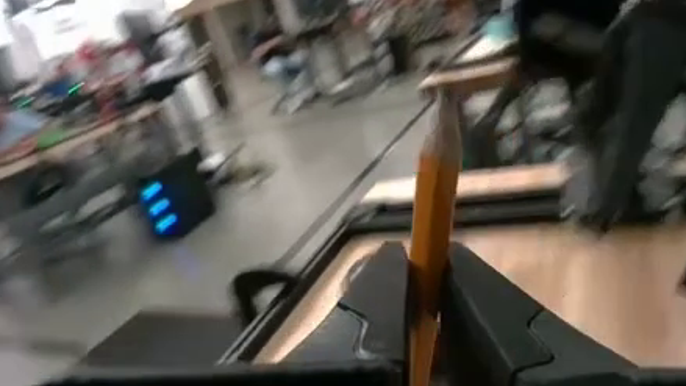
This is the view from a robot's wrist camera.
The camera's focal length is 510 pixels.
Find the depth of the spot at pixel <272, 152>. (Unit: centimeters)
479.1
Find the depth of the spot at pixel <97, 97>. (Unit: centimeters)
374.1
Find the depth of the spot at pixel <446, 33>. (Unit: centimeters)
535.8
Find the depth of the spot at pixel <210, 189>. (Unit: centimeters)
372.7
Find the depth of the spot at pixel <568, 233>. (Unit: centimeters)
58.0
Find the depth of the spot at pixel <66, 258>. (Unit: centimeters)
377.4
